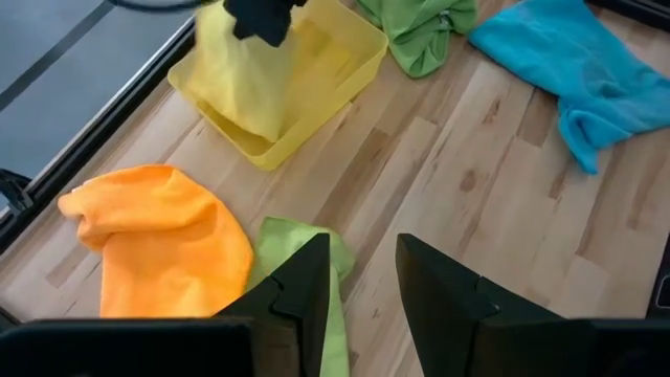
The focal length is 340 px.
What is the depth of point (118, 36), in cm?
168.4
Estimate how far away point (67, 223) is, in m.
0.45
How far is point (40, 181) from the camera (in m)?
0.46
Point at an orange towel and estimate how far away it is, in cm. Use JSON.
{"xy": [163, 230], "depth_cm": 42.5}
